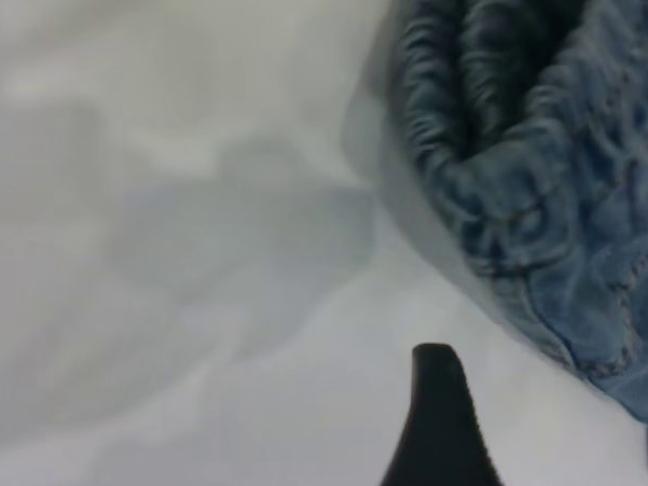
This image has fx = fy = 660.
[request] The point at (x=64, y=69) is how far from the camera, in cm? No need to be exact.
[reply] I'd estimate 15cm.
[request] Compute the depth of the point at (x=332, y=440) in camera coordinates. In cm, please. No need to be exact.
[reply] It's roughly 21cm from the lens.
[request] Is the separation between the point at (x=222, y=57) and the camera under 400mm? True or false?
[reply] true
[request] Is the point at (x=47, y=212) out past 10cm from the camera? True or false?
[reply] true
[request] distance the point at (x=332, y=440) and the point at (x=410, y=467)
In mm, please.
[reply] Just about 135mm.
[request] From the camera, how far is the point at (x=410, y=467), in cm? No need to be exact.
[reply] I'd estimate 8cm.
